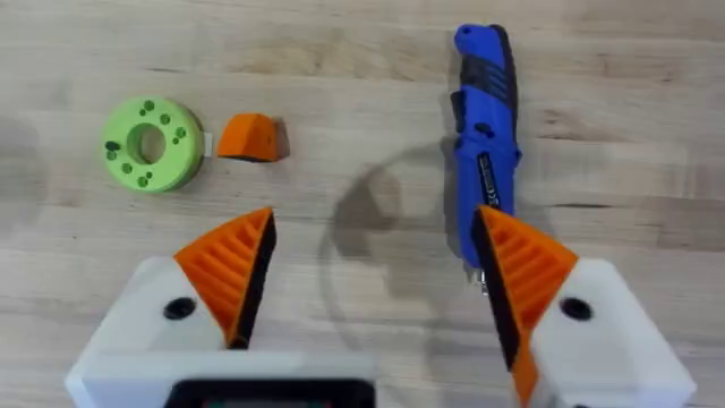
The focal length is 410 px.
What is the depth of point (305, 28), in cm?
38.4
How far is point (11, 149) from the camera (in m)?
0.41
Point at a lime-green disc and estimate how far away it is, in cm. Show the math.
Position in the image: (142, 113)
Opposite edges: (102, 144), (203, 144)
Apparent size = 203 - 102 = 101 px
Physical size ≈ 8.9 cm
Distance = focal length · physical size / apparent size = 410 · 8.9 / 101 = 36.1 cm
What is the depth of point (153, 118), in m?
0.37
